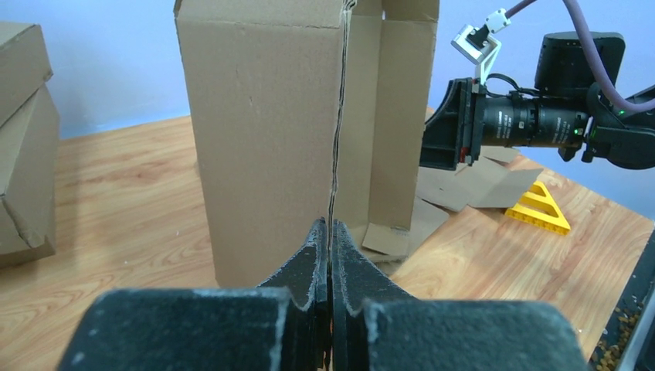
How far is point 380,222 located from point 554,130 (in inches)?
8.69

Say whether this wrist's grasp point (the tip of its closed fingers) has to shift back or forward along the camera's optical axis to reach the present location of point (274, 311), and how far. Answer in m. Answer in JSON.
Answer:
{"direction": "back", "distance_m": 0.116}

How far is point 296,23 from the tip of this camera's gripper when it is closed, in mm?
98

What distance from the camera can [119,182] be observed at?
476 mm

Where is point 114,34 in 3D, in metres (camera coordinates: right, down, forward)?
(-0.346, -0.244, 0.522)

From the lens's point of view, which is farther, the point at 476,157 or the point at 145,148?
the point at 145,148

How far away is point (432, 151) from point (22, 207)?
406 millimetres

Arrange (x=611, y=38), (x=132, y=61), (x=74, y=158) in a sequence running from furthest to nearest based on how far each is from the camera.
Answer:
(x=132, y=61), (x=74, y=158), (x=611, y=38)

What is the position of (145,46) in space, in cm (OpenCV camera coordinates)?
(-31.8, -24.0, 55.9)

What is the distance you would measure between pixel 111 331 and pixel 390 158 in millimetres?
377

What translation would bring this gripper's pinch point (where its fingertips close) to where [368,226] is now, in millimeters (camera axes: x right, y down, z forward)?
(47, 33, 291)

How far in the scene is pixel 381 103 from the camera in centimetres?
36.4

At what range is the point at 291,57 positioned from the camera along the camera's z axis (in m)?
0.17

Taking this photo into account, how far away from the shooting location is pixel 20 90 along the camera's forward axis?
36.3cm

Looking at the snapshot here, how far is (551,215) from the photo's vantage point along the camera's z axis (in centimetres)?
55.9

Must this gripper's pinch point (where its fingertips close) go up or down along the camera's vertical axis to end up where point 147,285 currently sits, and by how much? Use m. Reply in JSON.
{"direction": "down", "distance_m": 0.086}

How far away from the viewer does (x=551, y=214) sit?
21.92 inches

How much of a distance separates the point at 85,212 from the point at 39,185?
0.334 ft

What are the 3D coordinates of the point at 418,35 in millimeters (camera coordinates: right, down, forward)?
(82, -148, 321)

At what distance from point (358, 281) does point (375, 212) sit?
0.35 metres

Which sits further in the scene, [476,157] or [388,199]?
[388,199]

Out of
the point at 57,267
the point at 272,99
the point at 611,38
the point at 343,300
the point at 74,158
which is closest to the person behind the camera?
the point at 343,300

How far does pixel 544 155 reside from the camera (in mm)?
727

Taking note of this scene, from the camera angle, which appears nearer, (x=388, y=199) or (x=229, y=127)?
(x=229, y=127)

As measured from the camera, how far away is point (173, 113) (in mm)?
648

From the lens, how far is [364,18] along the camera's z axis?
31.8cm

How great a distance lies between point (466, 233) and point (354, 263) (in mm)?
445
